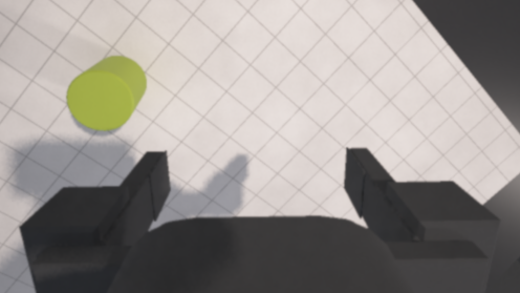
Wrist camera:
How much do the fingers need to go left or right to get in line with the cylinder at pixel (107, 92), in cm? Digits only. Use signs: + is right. -7
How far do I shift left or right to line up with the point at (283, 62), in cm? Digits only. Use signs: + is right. 2
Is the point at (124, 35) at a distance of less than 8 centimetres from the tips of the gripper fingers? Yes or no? No
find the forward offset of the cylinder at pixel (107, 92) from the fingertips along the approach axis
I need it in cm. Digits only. 5
